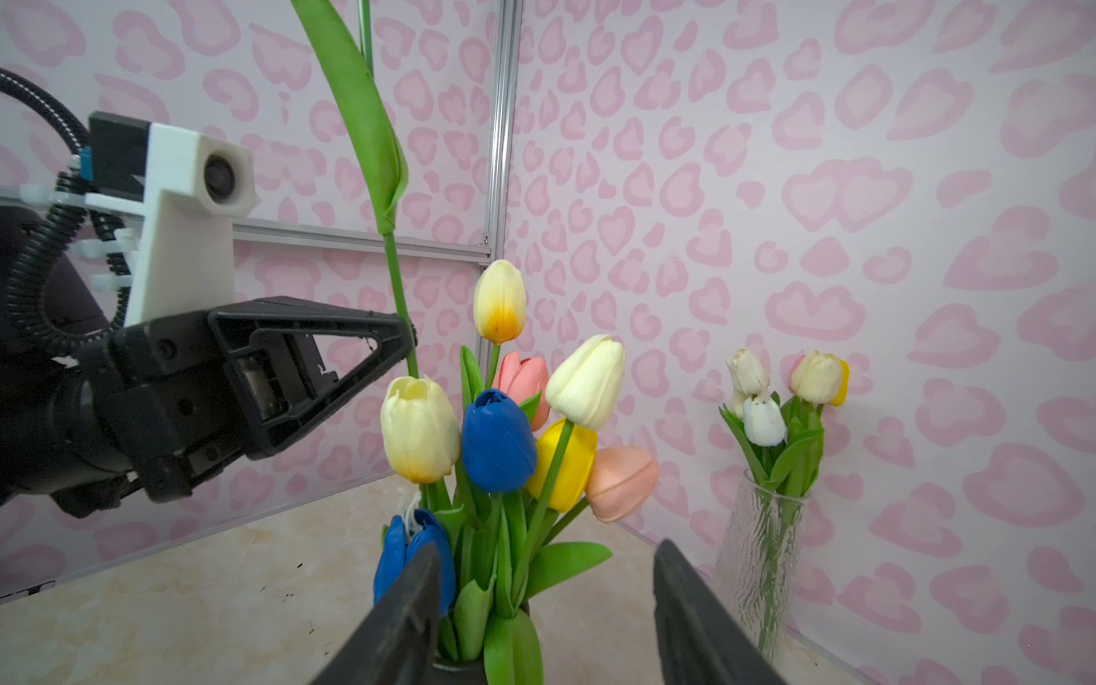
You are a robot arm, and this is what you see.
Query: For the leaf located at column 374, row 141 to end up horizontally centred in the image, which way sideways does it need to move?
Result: Right.
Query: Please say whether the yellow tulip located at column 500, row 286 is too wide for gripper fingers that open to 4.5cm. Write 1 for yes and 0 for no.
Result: 0
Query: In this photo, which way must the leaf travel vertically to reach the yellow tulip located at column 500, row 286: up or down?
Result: Down.
